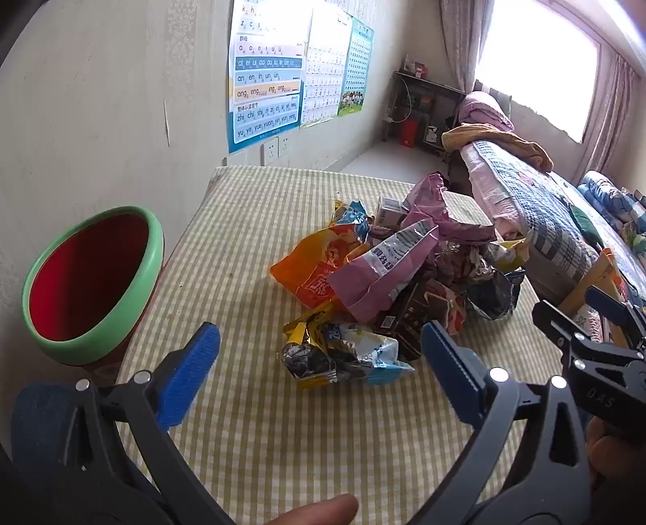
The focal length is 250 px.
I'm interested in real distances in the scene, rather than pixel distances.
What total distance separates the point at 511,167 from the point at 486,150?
0.275 m

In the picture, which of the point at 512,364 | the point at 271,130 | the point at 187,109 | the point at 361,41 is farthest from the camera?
the point at 361,41

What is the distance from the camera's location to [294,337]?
0.174 metres

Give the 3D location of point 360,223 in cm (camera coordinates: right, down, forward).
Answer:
(4.1, -3.1, 25.8)

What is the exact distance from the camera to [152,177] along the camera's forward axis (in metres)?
0.447

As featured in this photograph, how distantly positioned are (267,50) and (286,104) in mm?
241

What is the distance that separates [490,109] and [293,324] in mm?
2269

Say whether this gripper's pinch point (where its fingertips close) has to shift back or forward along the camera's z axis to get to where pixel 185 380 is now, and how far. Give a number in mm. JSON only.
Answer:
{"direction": "back", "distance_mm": 62}

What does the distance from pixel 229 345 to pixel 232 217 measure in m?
0.195

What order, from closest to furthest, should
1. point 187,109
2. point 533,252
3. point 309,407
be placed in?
point 309,407 < point 533,252 < point 187,109

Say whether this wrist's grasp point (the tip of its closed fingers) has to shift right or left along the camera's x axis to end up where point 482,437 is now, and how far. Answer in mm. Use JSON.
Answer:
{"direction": "right", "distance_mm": 39}

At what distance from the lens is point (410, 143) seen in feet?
7.145

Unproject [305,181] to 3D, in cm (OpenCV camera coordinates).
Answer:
(-2.9, -13.1, 44.0)

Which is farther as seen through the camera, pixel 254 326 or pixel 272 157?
pixel 272 157

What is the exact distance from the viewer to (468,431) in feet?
0.506

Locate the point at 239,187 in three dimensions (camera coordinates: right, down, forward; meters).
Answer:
(-0.141, -0.114, 0.402)

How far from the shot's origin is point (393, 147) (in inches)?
82.88

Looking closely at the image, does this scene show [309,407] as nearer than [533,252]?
Yes

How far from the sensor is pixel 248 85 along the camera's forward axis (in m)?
0.572

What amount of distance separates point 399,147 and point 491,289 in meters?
2.264

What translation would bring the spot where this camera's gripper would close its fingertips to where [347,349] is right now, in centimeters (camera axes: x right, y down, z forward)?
(1.8, 3.3, 3.4)

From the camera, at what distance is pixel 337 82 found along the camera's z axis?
3.317ft

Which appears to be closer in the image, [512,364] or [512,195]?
[512,364]

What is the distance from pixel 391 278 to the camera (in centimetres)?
20.1

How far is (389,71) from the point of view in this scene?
166.0 centimetres

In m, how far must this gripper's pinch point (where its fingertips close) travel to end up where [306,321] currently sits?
0.067

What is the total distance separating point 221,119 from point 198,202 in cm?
23.8
